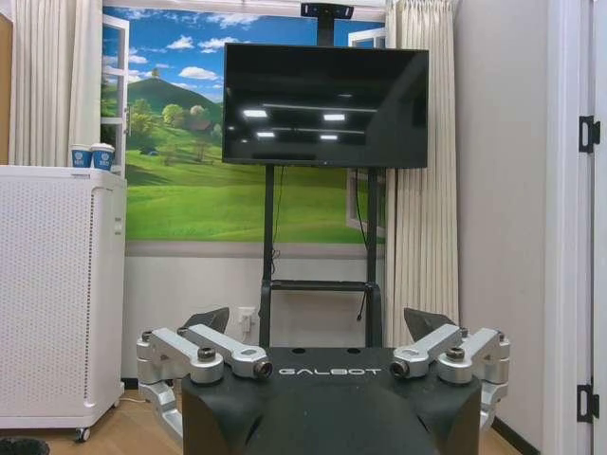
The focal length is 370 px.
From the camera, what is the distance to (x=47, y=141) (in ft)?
5.79

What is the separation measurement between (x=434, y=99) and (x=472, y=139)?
11.39 inches

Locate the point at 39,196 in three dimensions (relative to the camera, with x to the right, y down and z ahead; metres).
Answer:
(-1.000, -0.131, 1.422)

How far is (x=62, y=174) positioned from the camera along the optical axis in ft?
4.62

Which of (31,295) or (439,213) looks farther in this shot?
(439,213)

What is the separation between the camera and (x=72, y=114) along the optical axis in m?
1.78

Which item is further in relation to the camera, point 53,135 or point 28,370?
point 53,135

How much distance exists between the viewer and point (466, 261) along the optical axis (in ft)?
6.04

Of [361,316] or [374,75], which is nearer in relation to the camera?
[374,75]

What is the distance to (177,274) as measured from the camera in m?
1.94

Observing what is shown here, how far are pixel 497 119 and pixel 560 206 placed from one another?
0.54 m

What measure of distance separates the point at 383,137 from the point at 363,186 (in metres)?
0.32

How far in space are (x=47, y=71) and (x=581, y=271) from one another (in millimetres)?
2401

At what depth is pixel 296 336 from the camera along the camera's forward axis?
77.54 inches

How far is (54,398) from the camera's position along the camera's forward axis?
4.660 ft

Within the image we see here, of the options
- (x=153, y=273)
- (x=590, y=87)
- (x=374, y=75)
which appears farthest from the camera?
(x=153, y=273)

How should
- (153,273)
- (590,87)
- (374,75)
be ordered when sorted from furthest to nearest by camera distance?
(153,273), (374,75), (590,87)

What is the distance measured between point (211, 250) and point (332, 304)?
2.308 ft

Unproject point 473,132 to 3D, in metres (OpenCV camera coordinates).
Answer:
(0.849, -0.476, 1.781)

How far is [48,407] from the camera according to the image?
1419mm

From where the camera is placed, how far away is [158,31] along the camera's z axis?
1.94 metres

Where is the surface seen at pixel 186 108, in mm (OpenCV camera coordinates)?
(-588, -642, 1944)

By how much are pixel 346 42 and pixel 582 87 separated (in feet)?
3.71
